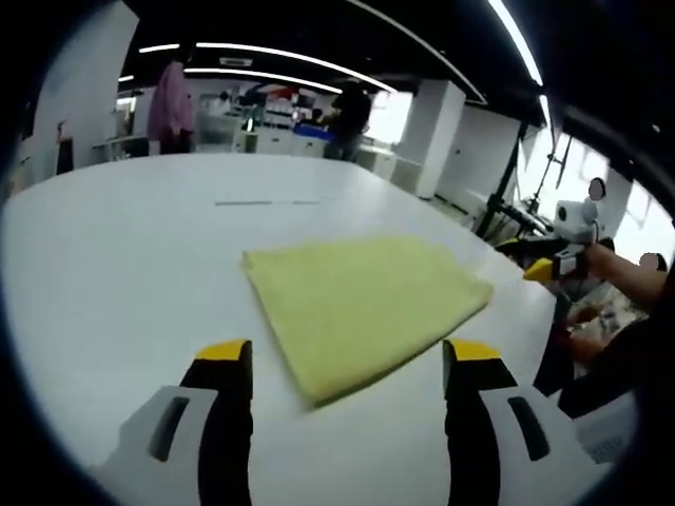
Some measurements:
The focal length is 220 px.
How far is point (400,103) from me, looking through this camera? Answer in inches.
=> around 177.0 in
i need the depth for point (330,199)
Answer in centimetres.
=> around 57.6 cm
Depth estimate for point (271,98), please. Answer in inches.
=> around 180.6 in
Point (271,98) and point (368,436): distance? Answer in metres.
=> around 6.295 m
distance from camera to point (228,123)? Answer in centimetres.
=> around 169.2 cm
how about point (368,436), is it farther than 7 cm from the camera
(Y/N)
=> Y
